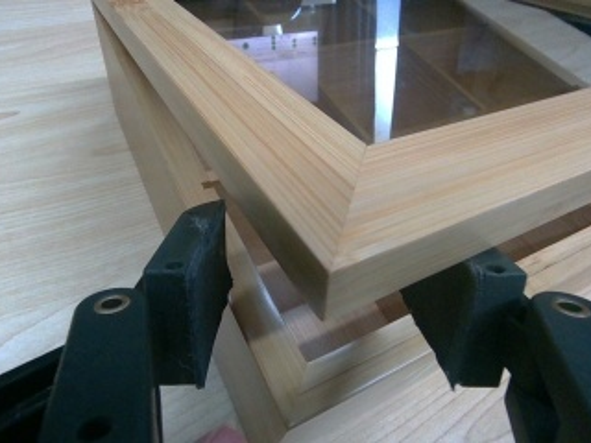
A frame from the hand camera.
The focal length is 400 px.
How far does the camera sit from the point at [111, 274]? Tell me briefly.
Looking through the camera, the point at [111, 274] is about 0.191 m away.
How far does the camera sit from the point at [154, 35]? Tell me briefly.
Looking through the camera, the point at [154, 35] is about 0.146 m away.
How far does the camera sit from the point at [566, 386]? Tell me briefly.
Looking through the camera, the point at [566, 386] is about 0.056 m away.
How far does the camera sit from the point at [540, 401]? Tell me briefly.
Looking through the camera, the point at [540, 401] is about 0.068 m away.
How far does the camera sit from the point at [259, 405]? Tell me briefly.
Looking through the camera, the point at [259, 405] is about 0.099 m away.
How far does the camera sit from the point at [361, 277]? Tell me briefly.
Looking through the camera, the point at [361, 277] is about 0.068 m away.
